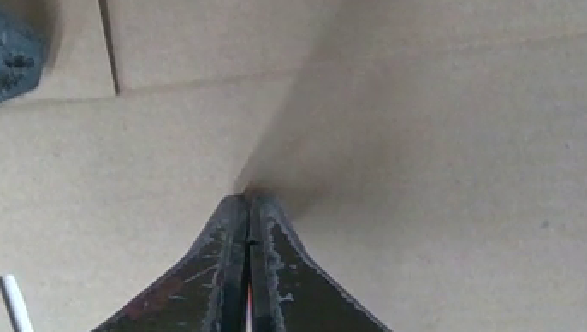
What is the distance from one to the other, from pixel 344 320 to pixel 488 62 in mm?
66

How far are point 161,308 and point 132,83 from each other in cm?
6.7

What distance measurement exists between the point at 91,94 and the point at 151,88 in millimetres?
13

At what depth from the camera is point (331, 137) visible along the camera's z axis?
14.4 centimetres

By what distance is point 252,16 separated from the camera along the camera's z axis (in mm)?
136

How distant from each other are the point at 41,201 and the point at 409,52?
0.278 ft

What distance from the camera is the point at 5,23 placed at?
0.406ft

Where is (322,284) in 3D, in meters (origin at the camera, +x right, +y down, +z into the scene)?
(0.004, 0.015, 0.099)

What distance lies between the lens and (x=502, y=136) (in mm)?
139

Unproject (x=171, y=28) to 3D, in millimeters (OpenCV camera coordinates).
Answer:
(-23, -26, 140)

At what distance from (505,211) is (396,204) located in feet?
0.069

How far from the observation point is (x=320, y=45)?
13.7cm

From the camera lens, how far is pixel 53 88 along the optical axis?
5.84 inches

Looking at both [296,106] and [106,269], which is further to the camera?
[106,269]

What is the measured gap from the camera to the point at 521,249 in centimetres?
14.8

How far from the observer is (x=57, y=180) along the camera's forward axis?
15.7 centimetres

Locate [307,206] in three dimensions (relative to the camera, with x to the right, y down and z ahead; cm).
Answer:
(0.3, 0.8, 15.1)

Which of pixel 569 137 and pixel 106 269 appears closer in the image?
pixel 569 137

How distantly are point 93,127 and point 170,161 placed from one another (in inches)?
0.68

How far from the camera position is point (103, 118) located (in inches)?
5.89
